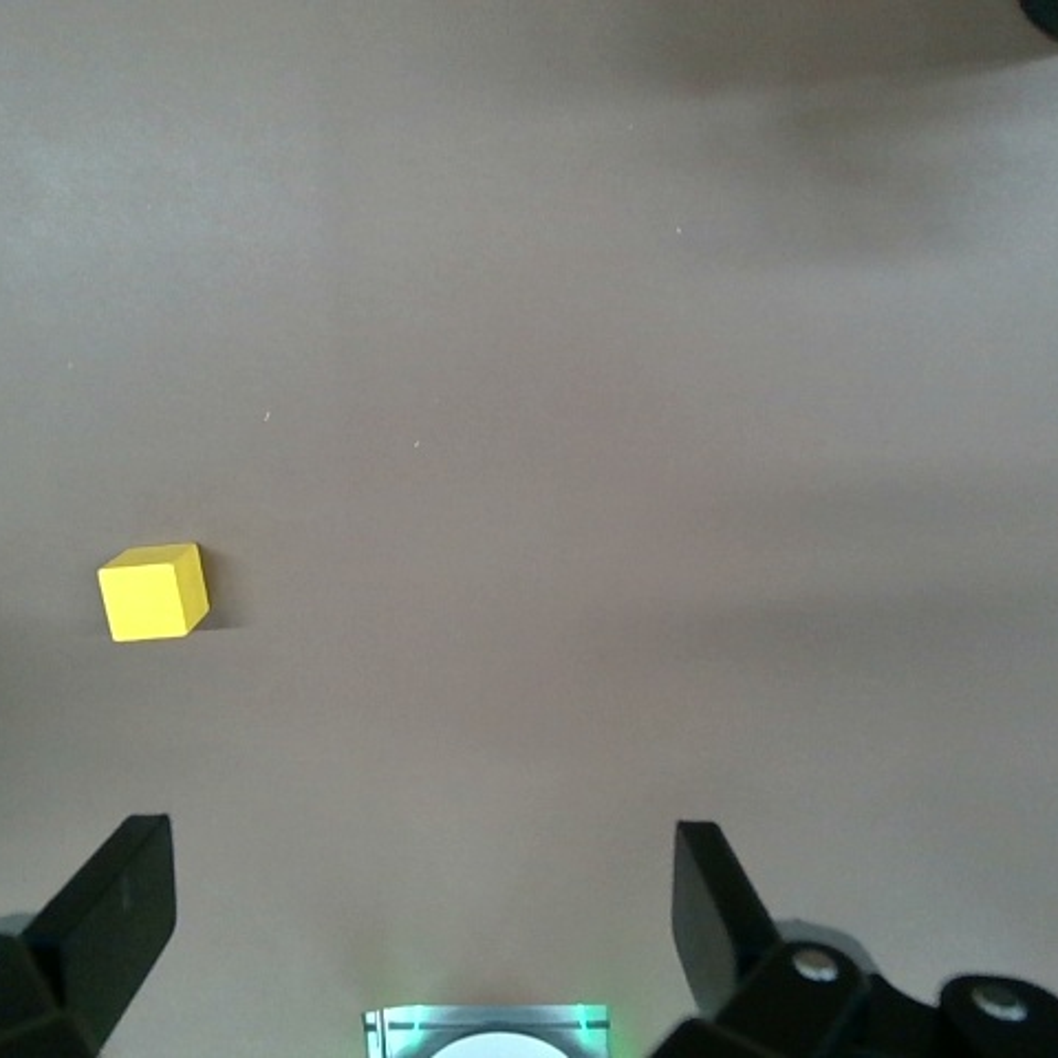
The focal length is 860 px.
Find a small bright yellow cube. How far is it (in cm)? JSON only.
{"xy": [153, 585], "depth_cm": 53.7}
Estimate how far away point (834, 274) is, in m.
0.527
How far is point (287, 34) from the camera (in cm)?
49.5
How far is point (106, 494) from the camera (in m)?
0.573
